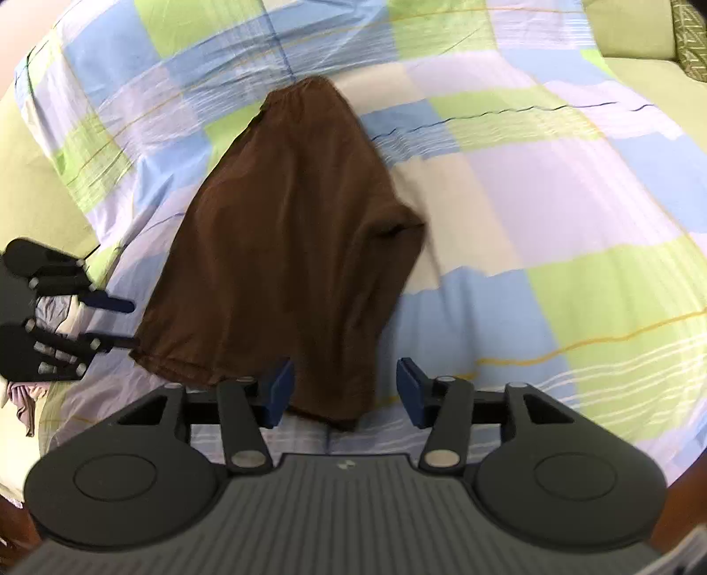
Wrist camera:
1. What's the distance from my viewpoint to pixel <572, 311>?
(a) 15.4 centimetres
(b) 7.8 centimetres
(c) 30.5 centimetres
a
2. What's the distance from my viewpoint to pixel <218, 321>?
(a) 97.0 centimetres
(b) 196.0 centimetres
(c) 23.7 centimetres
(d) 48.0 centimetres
c
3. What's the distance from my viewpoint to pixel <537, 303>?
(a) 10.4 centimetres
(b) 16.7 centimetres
b
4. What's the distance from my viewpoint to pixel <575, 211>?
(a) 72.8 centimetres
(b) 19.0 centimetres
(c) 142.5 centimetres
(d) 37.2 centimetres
b
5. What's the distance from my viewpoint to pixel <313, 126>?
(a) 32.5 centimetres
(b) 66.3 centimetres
a
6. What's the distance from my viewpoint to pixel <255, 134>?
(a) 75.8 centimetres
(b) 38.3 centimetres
b
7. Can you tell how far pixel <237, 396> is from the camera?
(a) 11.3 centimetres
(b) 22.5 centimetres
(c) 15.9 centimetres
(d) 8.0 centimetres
d
